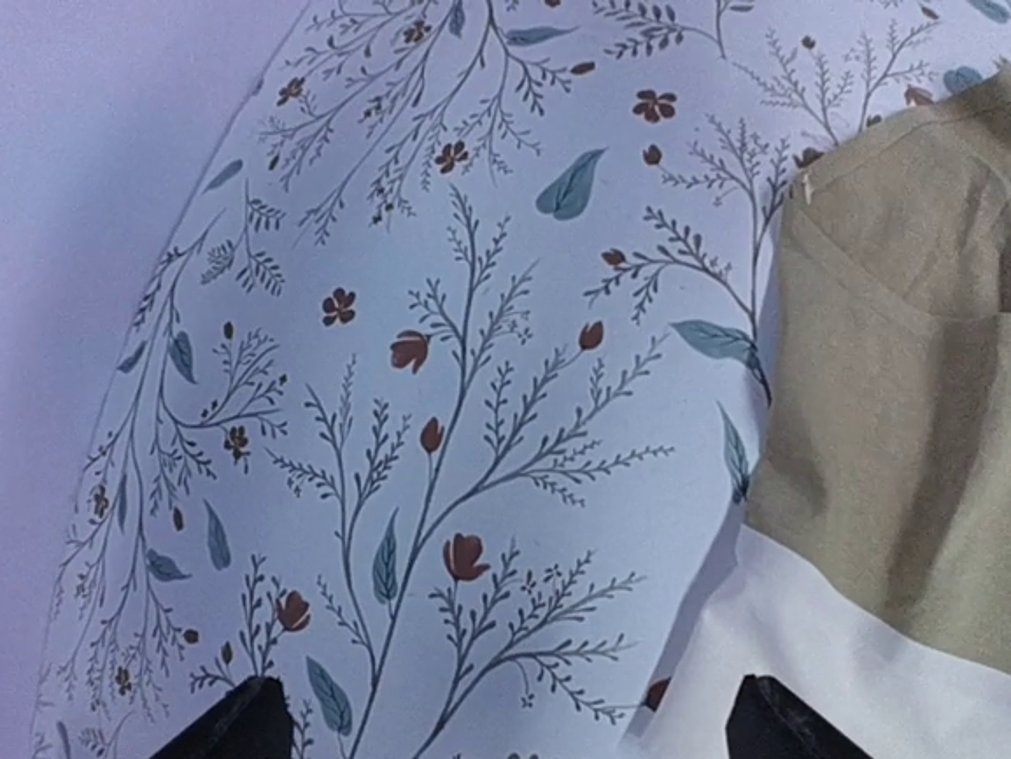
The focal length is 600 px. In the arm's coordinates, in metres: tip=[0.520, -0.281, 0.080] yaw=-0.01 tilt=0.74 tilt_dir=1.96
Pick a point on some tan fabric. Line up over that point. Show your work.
Tan fabric: pixel (917, 474)
Spot straight below the gripper: (601, 644)
Error right in the picture ≈ 0.096 m
Error up in the picture ≈ 0.043 m
Picture right, in the arm's axes = (cos(yaw), sin(yaw)) = (cos(-0.01), sin(-0.01)) = (1.000, -0.010)
Picture up, in the arm's axes = (-sin(yaw), cos(yaw)) = (0.010, 1.000)
Move = error right × picture right + error up × picture up = 0.096 × (1.000, -0.010) + 0.043 × (0.010, 1.000) = (0.096, 0.042) m
Goal = tip + move = (0.520, -0.281) + (0.096, 0.042) = (0.616, -0.239) m
Distance to move = √(0.096² + 0.042²) = 0.105 m
Lined up before moving (within 0.02 m)? 0.105 ≥ 0.02, so no
